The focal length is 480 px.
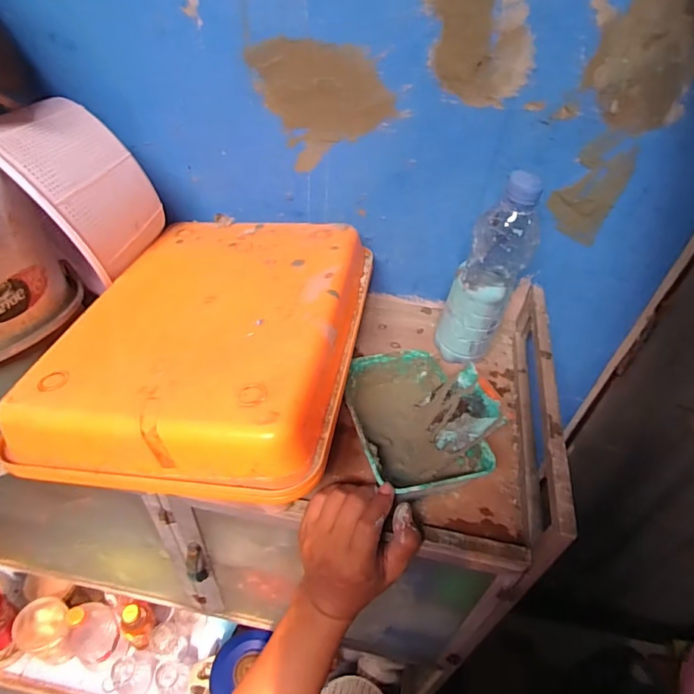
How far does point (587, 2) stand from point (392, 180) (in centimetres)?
22.8

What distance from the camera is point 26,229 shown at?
0.438 metres

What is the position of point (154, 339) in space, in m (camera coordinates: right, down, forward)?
(-0.167, -0.006, 0.420)

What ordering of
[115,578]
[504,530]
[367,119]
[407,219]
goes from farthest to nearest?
1. [115,578]
2. [407,219]
3. [367,119]
4. [504,530]

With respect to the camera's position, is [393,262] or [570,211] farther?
[393,262]

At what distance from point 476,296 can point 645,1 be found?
0.897ft

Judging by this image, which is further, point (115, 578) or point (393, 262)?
point (115, 578)

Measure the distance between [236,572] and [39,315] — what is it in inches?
14.18

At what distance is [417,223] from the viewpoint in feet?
1.871

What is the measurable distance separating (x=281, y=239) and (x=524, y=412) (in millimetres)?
333

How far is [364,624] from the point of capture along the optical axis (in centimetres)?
61.6

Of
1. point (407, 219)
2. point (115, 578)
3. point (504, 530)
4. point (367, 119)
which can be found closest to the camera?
point (504, 530)

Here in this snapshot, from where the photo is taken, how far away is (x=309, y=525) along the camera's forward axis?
41.5 cm

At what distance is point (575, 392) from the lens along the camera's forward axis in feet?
2.283

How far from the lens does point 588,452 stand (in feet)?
3.039

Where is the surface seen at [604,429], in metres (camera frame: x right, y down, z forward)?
(0.460, 0.148, 0.864)

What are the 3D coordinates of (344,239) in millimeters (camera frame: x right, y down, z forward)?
(-3, -117, 526)

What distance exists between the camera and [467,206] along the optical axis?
54.3 cm

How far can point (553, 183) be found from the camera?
19.88 inches

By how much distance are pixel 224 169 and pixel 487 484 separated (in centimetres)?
45.5

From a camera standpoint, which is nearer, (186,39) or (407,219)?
(186,39)

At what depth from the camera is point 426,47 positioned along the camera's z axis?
442mm

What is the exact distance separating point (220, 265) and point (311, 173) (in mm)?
153
